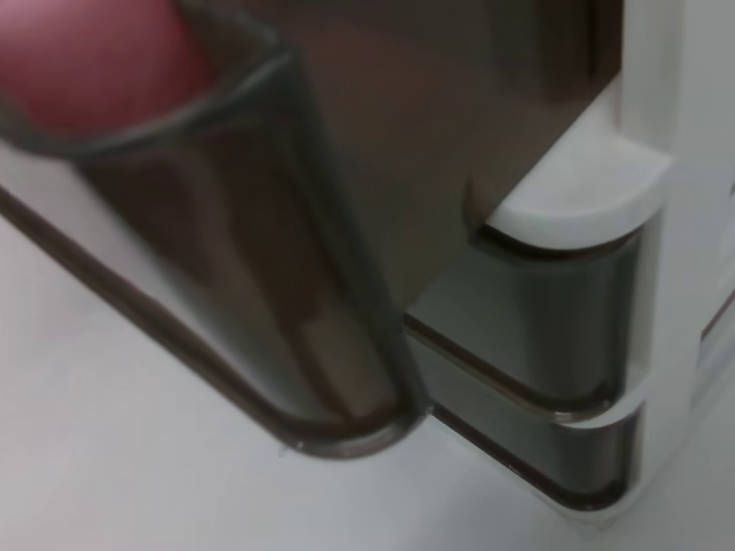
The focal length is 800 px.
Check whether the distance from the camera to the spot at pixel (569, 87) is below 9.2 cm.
no
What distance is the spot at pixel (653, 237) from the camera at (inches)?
6.6 in from the camera.
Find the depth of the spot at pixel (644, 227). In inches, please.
Approximately 6.4 in.
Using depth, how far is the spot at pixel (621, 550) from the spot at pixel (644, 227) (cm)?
The distance is about 19.0 cm.
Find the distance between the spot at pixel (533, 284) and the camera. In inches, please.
Its depth is about 6.8 in.
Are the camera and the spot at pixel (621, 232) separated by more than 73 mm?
yes
